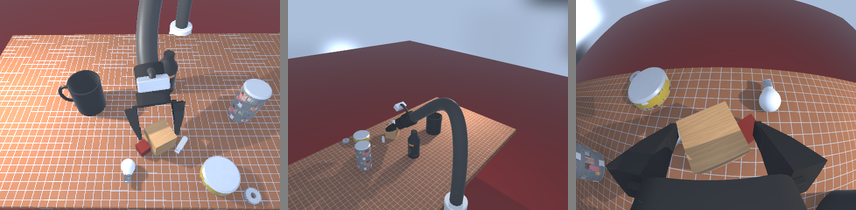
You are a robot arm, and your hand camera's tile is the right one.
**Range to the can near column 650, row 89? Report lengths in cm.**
The can near column 650, row 89 sits about 19.8 cm away.

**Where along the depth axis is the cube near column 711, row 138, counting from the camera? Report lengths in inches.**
It's about 4.9 in away.

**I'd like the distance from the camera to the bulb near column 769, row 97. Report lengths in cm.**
17.1 cm, roughly.

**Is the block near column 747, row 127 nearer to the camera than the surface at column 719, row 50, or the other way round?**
It looks like the block near column 747, row 127 is nearer.

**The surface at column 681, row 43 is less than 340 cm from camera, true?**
Yes.

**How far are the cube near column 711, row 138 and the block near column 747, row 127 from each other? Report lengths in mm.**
Close to 56 mm.

